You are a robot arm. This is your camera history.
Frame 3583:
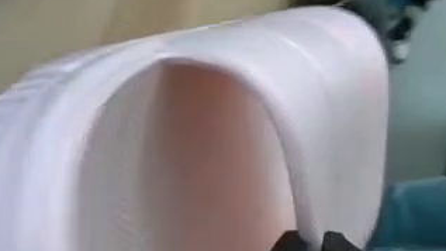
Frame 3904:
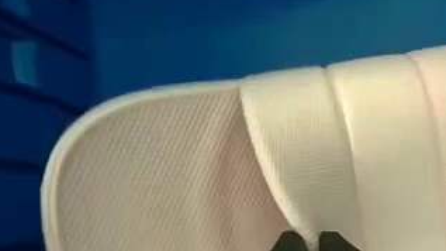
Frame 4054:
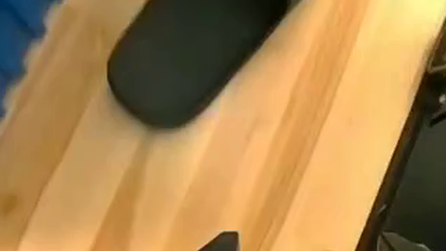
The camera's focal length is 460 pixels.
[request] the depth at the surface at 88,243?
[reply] 33 cm
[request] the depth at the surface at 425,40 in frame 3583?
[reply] 200 cm
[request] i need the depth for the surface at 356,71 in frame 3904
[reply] 12 cm
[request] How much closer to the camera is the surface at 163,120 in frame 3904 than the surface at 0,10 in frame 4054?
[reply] 15 cm
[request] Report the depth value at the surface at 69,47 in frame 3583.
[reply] 22 cm
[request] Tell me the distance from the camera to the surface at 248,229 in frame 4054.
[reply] 34 cm
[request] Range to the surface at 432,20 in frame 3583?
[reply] 205 cm
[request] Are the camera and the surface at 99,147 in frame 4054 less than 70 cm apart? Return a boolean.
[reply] true
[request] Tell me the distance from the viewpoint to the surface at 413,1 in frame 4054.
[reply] 38 cm
